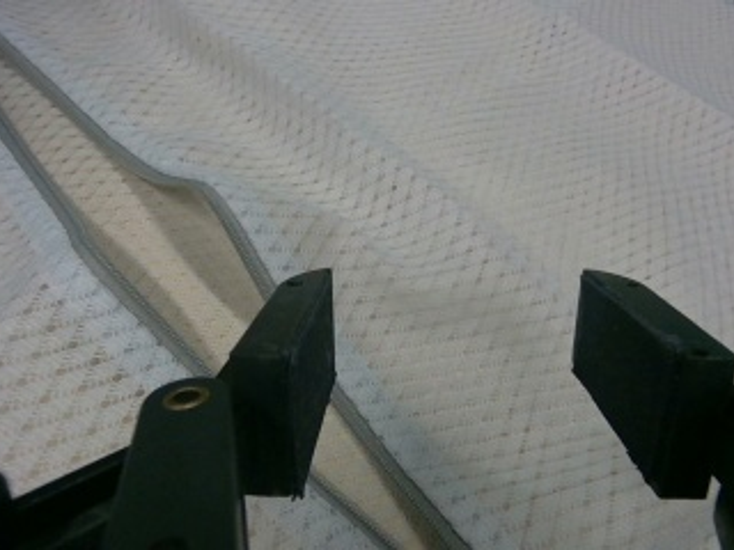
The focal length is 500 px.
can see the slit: yes
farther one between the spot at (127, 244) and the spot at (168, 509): the spot at (127, 244)
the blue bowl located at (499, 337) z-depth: no blue bowl in this image
